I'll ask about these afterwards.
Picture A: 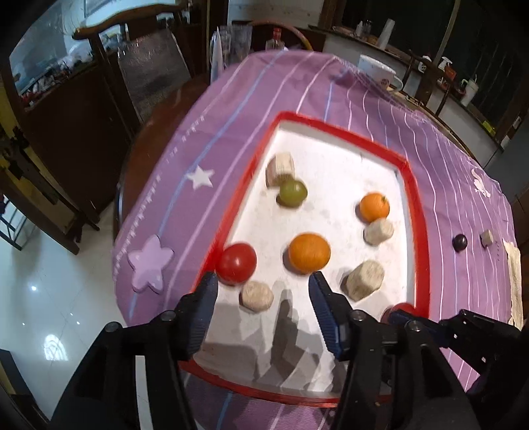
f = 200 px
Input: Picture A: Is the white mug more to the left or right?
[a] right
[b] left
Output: [a]
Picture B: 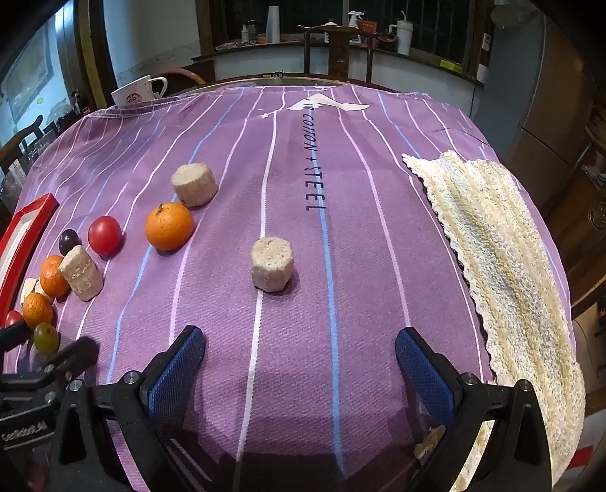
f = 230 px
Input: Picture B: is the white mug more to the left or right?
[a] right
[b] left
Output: [b]
